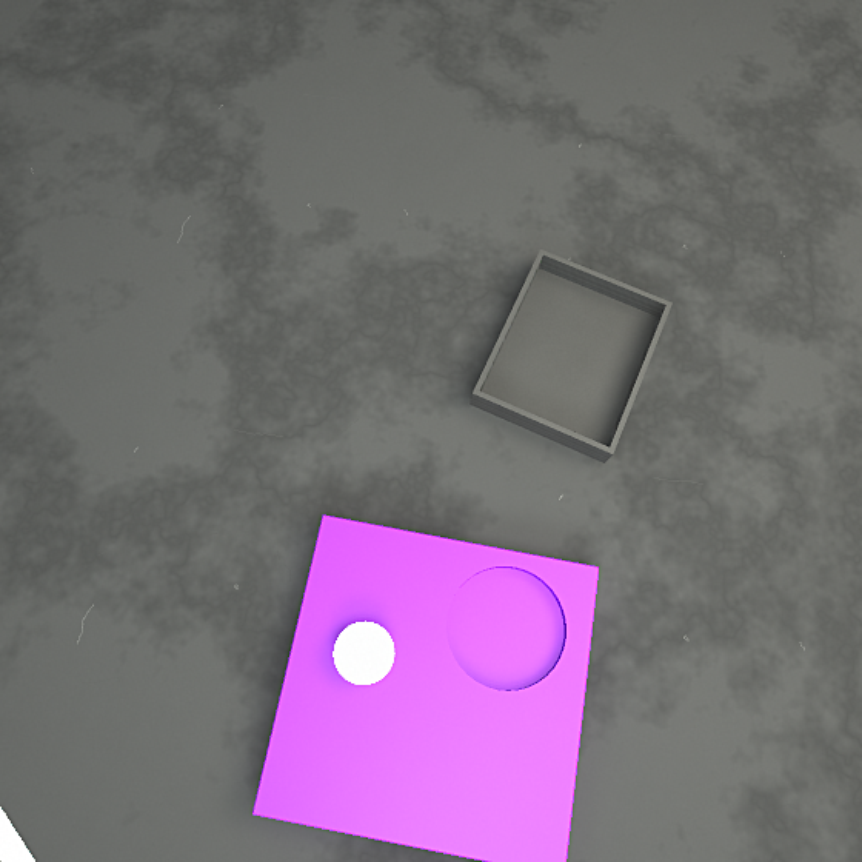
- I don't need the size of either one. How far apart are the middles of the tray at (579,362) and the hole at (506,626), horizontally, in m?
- 0.124 metres
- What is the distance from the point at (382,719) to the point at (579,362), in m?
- 0.174 metres
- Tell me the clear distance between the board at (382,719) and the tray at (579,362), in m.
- 0.048 metres
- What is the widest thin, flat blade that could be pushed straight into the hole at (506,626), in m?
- 0.047 metres
